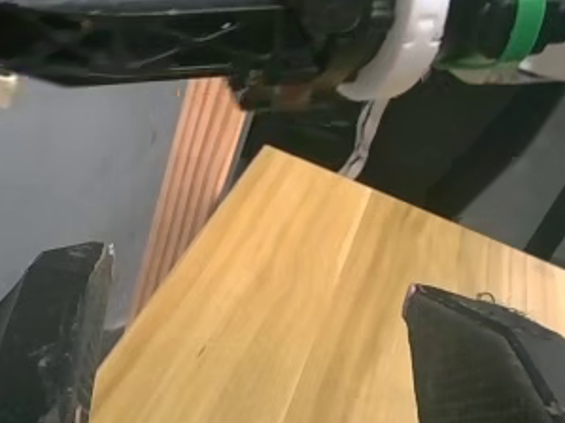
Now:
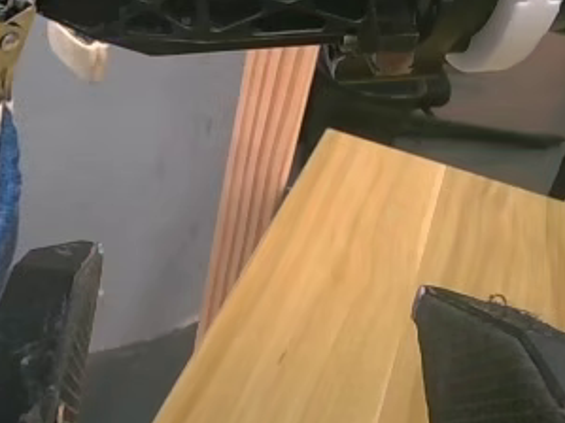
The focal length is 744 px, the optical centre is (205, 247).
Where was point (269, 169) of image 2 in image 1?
[205, 178]
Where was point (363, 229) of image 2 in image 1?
[290, 241]
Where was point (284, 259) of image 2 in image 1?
[212, 262]
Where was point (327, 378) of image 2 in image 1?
[242, 374]
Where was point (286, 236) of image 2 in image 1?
[216, 241]
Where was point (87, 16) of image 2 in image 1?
moved
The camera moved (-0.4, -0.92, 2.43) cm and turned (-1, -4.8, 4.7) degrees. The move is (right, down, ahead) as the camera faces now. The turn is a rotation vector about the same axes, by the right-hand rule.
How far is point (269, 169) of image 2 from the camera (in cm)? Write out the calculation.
In image 1: (205, 178)
Lens distortion: small
With the camera's turn undone = (205, 178) rotated by (1, 4.8, -4.7) degrees = (261, 162)
Shift in x = 261 − 269 = -8 px, too small to triangulate
Depth ≈ 54.1 cm
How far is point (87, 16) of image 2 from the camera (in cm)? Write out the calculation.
In image 1: it moved, so can't triangulate
Depth ≈ 14.6 cm
